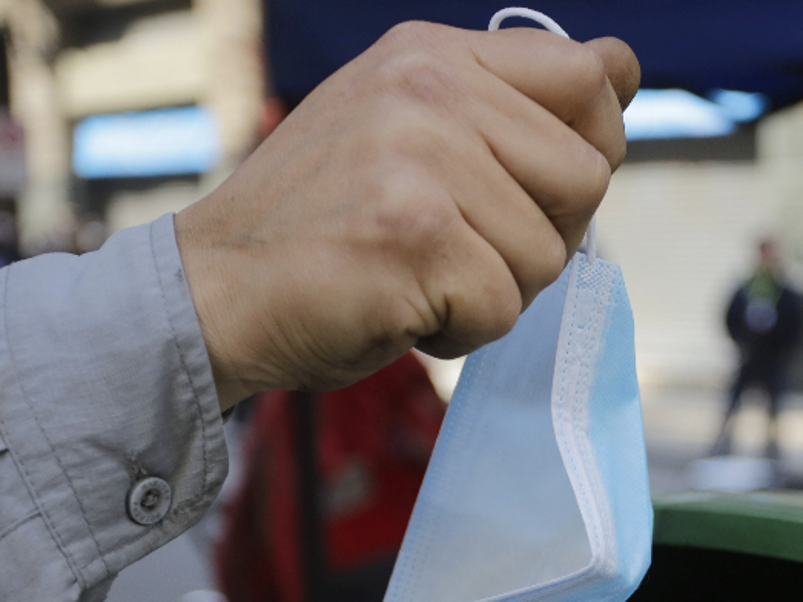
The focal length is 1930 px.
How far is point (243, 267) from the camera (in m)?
0.462
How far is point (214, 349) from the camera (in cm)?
46.5
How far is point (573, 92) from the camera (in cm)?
46.4
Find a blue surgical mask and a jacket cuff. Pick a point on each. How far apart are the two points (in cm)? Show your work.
Blue surgical mask: pixel (498, 539), depth ≈ 51.0 cm
Jacket cuff: pixel (106, 395), depth ≈ 45.8 cm
Gap across the image ≈ 9.6 cm
Depth gap = 51.0 − 45.8 = 5.2 cm
Total distance = √(gap across the image² + depth gap²) = √(9.6² + 5.2²) = 10.9 cm
